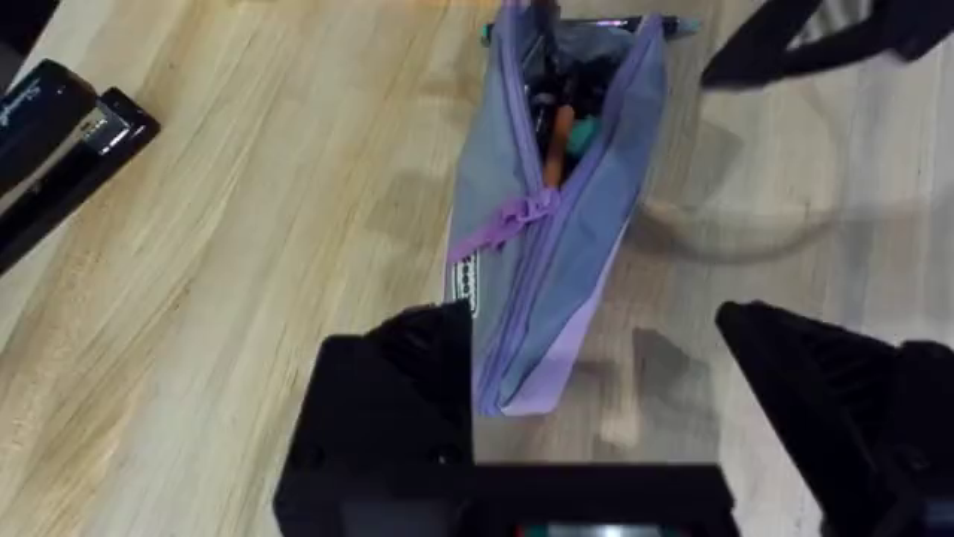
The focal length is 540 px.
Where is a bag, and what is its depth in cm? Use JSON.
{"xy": [534, 233], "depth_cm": 23.8}
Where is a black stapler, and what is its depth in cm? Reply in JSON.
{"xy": [75, 132], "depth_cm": 32.1}
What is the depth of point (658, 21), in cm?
27.2
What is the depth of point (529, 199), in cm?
23.8
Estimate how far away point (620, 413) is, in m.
0.30
